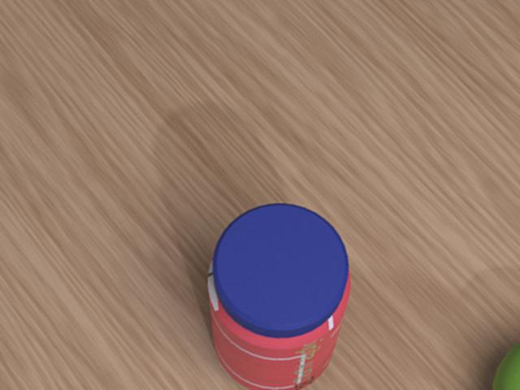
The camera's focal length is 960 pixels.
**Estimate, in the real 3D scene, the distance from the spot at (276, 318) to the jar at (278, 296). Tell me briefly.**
Best guess: 10 millimeters.

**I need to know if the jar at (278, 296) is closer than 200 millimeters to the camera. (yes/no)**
No.

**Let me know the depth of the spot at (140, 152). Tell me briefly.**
About 542 millimeters from the camera.

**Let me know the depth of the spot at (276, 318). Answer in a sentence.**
It's about 391 millimeters away.

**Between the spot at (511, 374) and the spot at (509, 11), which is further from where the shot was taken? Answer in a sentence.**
The spot at (509, 11) sits farther back.

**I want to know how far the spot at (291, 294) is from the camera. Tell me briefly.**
Roughly 395 millimeters from the viewpoint.

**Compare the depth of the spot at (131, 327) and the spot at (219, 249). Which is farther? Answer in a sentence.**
The spot at (131, 327) sits farther back.

